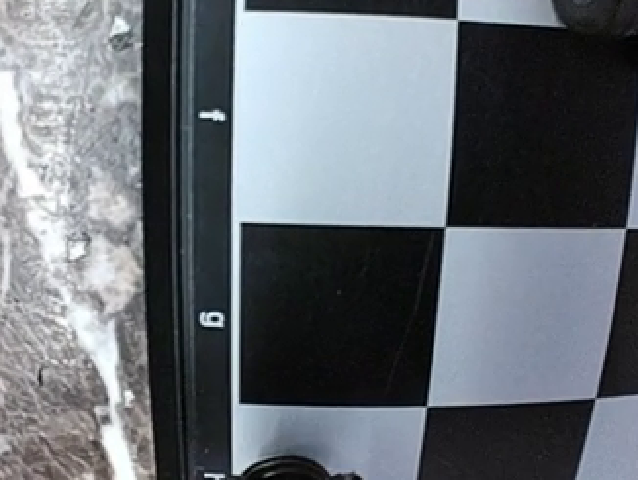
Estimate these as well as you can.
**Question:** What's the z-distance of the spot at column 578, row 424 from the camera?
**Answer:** Looks like 11.4 centimetres.

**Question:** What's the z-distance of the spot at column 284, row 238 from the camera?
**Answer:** Looks like 10.2 centimetres.

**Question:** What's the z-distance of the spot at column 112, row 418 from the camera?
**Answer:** Looks like 12.9 centimetres.

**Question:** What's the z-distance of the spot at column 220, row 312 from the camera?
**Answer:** Looks like 10.6 centimetres.

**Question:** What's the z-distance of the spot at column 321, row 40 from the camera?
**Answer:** Looks like 9.4 centimetres.

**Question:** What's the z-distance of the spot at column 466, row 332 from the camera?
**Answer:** Looks like 10.8 centimetres.

